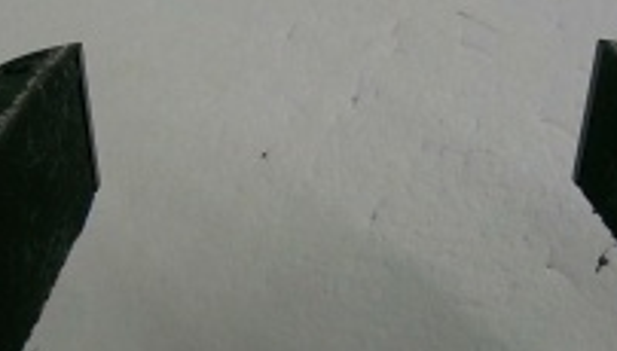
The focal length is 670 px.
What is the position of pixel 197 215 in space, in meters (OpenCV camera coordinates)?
(-0.024, 0.008, 0.146)

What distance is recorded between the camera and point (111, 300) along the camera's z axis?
0.135 m

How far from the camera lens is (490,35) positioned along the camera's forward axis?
0.578 feet

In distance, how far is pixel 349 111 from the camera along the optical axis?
16.1 centimetres

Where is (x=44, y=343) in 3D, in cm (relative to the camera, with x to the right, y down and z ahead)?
(-5.1, 3.2, 13.0)

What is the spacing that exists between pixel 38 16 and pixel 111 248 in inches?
3.09

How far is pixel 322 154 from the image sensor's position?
0.507 ft

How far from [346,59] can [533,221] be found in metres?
0.061

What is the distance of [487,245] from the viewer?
14.2 centimetres

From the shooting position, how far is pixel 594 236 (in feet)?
0.471

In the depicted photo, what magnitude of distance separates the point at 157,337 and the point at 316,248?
0.036m

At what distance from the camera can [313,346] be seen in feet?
0.427

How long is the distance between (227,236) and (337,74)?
5.2cm

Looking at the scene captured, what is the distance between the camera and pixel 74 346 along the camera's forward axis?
0.425 feet

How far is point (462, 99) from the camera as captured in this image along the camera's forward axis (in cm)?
16.4

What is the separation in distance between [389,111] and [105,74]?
7.3 cm

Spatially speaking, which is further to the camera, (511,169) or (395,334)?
(511,169)

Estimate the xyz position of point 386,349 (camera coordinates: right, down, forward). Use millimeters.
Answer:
(15, 33, 130)

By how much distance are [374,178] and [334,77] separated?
0.031 m

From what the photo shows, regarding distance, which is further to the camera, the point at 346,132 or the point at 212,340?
the point at 346,132
